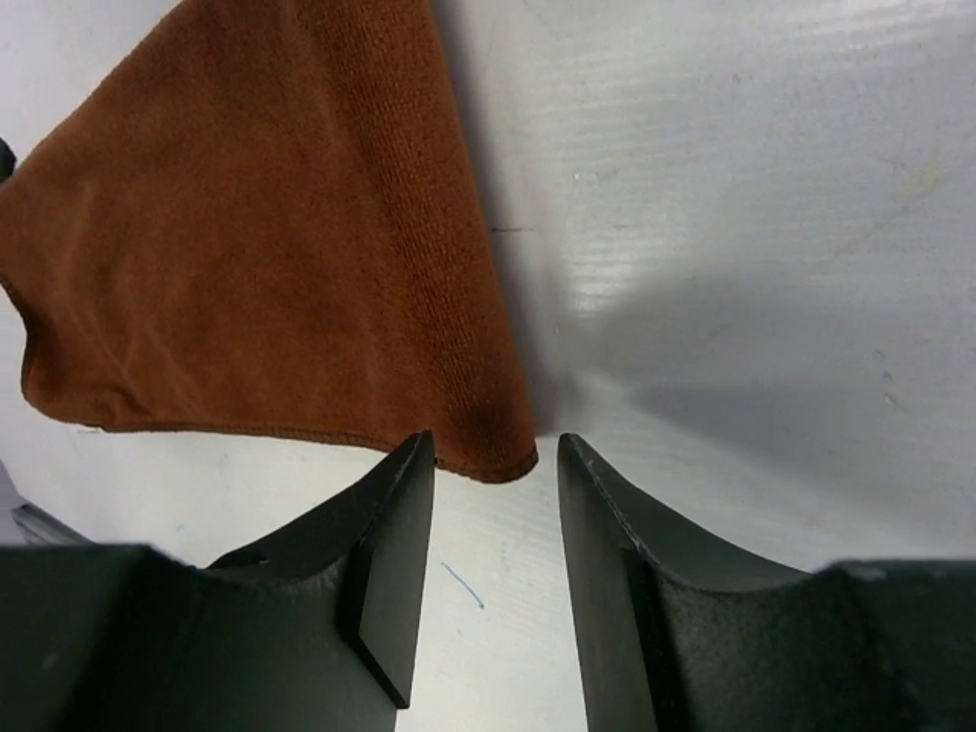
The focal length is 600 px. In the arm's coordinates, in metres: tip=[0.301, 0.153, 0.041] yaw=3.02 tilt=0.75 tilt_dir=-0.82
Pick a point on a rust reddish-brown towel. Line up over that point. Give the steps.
Rust reddish-brown towel: at (246, 250)
Spot straight below the gripper: (560, 400)
Error right in the image ≈ -0.124 m
Error up in the image ≈ 0.030 m
Image right, in the arm's axes = (cos(yaw), sin(yaw)) = (cos(3.02), sin(3.02)) = (-0.993, 0.121)
Image up, in the arm's axes = (-sin(yaw), cos(yaw)) = (-0.121, -0.993)
Move = error right * image right + error up * image up = -0.124 * (-0.993, 0.121) + 0.030 * (-0.121, -0.993) = (0.120, -0.045) m
Target = tip + move = (0.301, 0.153) + (0.120, -0.045) = (0.421, 0.108) m
Length of the move = sqrt(0.120^2 + (-0.045)^2) = 0.128 m
Lined up to begin with (within 0.02 m)? 0.128 >= 0.02, so no
